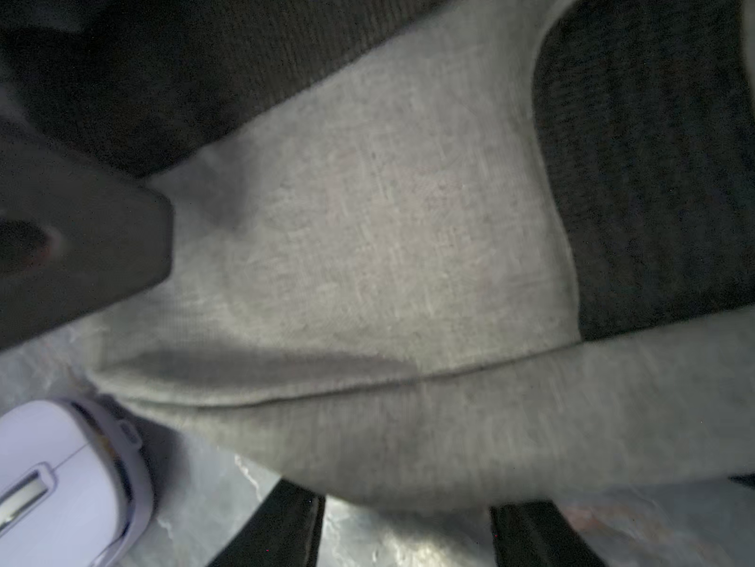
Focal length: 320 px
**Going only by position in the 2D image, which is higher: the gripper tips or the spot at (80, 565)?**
In the 2D image, the gripper tips appear higher than the spot at (80, 565).

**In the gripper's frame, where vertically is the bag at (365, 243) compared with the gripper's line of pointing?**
6 centimetres up.

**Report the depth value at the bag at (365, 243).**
Roughly 8 centimetres.

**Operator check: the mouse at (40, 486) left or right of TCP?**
left

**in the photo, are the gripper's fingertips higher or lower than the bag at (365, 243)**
In the photo, the gripper's fingertips appear lower than the bag at (365, 243).

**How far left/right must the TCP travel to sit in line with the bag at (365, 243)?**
About 1 centimetre left, I think.

